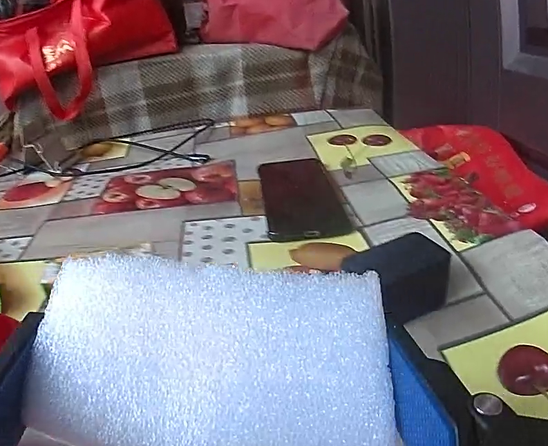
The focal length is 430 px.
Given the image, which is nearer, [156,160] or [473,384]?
[473,384]

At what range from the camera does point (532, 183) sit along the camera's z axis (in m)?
0.593

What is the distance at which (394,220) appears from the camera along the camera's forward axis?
369mm

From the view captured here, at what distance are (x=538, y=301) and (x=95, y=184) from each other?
494mm

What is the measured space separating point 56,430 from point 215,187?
0.402m

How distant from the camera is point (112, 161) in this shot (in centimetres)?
59.0

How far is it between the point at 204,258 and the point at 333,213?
124 mm

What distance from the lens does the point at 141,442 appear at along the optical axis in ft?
0.272

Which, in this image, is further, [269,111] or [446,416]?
[269,111]

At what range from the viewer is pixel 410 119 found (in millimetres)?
803

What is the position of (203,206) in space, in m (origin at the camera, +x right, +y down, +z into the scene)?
(-0.071, -0.017, 0.430)

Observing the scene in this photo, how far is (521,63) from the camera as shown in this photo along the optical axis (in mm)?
603

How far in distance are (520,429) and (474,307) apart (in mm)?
211

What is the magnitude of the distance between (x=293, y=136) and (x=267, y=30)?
25.2 centimetres

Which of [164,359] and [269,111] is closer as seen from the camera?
[164,359]

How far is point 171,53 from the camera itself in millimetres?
790

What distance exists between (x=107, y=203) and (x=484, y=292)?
383mm

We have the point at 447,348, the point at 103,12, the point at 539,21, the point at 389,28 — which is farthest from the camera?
the point at 389,28

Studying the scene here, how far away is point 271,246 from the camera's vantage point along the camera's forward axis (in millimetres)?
358

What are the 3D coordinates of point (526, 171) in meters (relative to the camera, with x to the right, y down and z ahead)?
(0.428, -0.078, 0.622)

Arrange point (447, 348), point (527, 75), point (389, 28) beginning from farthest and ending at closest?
point (389, 28) → point (527, 75) → point (447, 348)

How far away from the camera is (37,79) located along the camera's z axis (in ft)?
2.262

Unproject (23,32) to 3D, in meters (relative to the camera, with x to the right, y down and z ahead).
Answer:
(-0.494, -0.386, 0.688)
